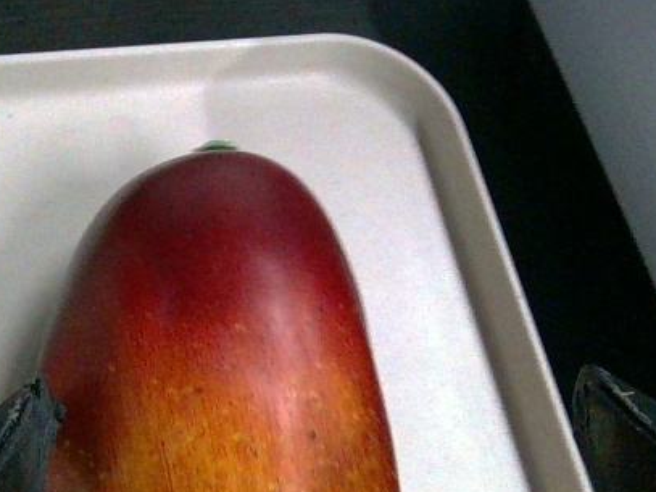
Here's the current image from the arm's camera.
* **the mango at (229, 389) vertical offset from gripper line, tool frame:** up 0.4 cm
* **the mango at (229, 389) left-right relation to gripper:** left
